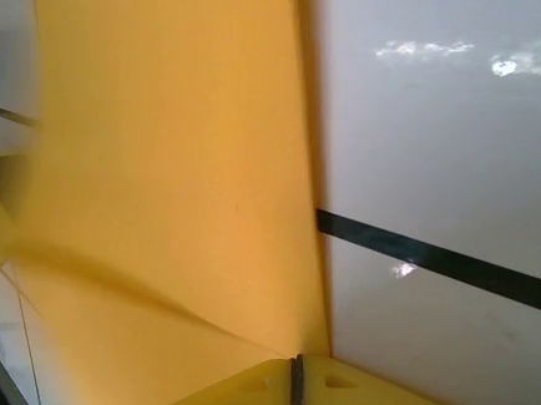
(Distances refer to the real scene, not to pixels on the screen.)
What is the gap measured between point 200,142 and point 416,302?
0.06 m

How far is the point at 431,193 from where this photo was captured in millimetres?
67

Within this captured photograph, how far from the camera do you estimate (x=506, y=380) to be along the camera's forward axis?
0.07m

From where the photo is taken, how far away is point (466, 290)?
0.219 feet

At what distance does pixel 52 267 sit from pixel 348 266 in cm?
16.9

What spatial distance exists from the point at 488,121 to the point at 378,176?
0.061 feet

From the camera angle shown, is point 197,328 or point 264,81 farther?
point 197,328

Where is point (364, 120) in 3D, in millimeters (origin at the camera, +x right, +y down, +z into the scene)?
(14, -12, 73)

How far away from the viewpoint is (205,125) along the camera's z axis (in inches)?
3.97

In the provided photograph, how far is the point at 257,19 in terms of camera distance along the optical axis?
0.271ft

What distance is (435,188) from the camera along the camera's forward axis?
0.07 metres

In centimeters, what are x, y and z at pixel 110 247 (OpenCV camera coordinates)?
(-5.1, 1.4, 15.8)

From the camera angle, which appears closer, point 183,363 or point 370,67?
point 370,67

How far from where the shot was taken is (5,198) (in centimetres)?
19.6

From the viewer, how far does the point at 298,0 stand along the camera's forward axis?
7.6 centimetres

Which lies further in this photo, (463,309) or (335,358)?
(335,358)

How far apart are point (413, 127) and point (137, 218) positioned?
0.09 meters

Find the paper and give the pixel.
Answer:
(165, 125)
